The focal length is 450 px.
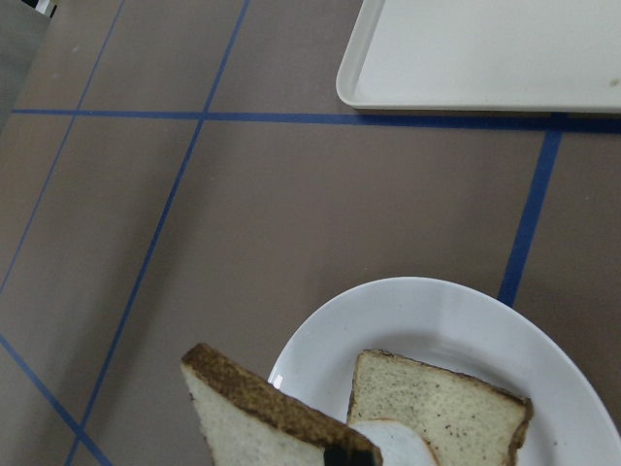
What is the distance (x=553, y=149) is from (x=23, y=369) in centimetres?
71.2

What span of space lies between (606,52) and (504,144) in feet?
0.268

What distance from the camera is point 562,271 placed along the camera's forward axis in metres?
0.267

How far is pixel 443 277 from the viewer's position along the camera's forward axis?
309 mm

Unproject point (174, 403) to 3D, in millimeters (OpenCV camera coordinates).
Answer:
(-132, 165, 430)

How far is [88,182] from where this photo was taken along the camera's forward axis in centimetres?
69.6

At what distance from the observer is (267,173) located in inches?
17.73

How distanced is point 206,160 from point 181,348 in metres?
0.212

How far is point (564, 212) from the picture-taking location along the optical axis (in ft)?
0.905

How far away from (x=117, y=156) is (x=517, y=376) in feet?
1.999

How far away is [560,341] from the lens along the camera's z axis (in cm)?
25.6

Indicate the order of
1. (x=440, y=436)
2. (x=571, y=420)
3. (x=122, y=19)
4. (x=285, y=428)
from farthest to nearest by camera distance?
1. (x=122, y=19)
2. (x=440, y=436)
3. (x=571, y=420)
4. (x=285, y=428)

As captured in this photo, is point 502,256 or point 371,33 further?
point 371,33

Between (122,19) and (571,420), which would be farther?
(122,19)

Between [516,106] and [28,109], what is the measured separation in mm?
1066

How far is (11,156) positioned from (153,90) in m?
0.536

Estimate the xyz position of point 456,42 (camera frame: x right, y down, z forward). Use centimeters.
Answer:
(11.6, -15.2, 36.0)

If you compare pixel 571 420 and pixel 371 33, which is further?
pixel 371 33

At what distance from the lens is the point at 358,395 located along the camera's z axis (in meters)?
0.273

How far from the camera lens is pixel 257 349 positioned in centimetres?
38.8

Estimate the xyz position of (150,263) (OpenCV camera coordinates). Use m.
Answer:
(-0.189, 0.038, 0.527)

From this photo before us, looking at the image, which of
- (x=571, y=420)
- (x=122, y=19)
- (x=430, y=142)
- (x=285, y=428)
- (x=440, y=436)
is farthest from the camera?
(x=122, y=19)

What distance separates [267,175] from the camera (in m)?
0.449
